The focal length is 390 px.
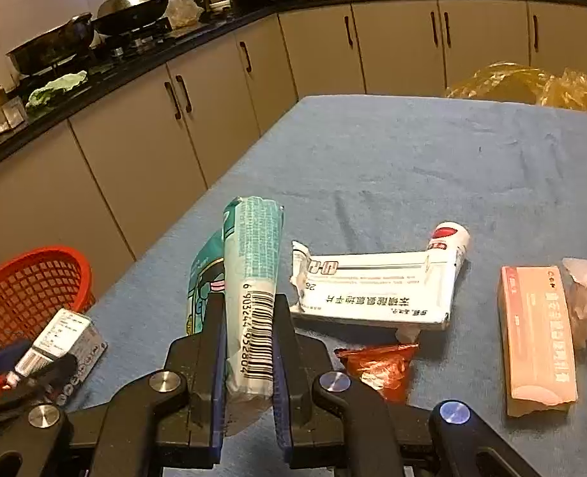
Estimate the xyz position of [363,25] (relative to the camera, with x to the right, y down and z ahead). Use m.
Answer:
(0.319, -0.874, 1.443)

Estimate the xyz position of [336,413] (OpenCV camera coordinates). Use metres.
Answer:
(0.010, 0.036, 0.074)

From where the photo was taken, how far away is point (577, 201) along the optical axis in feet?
1.02

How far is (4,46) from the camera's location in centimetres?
98.5

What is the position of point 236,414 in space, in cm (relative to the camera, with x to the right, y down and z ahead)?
(-1.6, 5.4, 11.0)

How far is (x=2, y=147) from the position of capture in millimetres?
672

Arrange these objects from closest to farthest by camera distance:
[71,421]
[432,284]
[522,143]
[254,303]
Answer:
[71,421] < [254,303] < [432,284] < [522,143]

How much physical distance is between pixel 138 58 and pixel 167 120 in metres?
0.22

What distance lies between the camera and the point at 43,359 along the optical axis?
22.2 centimetres

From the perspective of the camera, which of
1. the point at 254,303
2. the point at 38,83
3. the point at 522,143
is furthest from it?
the point at 38,83

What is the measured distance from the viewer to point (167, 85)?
109.6cm

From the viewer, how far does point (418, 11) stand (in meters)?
1.31

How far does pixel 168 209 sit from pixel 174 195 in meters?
0.05

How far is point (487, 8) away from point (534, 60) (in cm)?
27.4

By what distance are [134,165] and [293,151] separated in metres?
0.73

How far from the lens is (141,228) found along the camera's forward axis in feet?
3.67

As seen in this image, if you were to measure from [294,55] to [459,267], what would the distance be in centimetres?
164.6

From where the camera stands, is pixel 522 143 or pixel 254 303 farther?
pixel 522 143

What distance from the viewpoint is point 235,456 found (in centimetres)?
20.2

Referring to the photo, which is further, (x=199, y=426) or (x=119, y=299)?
(x=119, y=299)

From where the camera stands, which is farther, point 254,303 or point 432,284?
point 432,284

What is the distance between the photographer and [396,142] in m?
0.45

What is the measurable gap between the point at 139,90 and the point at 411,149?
2.862 ft
